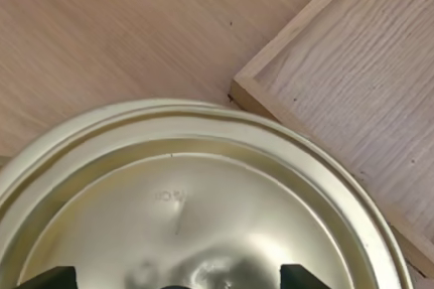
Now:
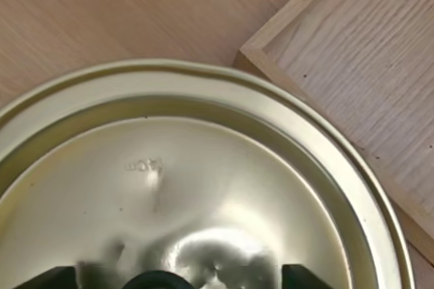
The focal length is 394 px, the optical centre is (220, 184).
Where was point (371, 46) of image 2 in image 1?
[354, 72]
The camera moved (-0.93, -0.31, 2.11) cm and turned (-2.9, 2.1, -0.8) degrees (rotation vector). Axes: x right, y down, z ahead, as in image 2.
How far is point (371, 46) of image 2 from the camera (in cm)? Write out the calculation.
Same point in image 1: (354, 72)
Lens distortion: small
Without the rotation = (354, 72) rotated by (2.9, -2.1, 0.8) degrees = (342, 53)
Parallax in x = 342 - 371 = -29 px
Pixels from centre = 342 - 220 = 122 px
Depth = (focal length · move right - pixels from centre · move ahead) / parallax = (394 · (-0.93) - 122 · 2.11) / (-29) = (-366.42 - 257.42) / (-29) = -623.84 / (-29) = 21.5 cm
